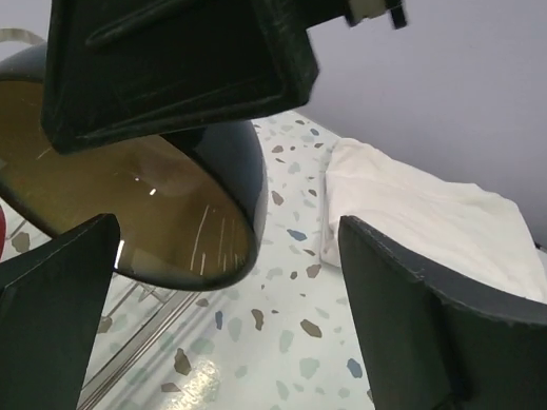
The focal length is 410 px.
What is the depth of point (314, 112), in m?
0.657
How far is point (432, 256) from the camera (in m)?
0.419
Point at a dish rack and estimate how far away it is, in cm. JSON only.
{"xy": [140, 310], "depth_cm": 32.9}
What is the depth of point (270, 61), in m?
0.079
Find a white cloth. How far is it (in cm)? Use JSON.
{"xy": [466, 228], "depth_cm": 47.5}
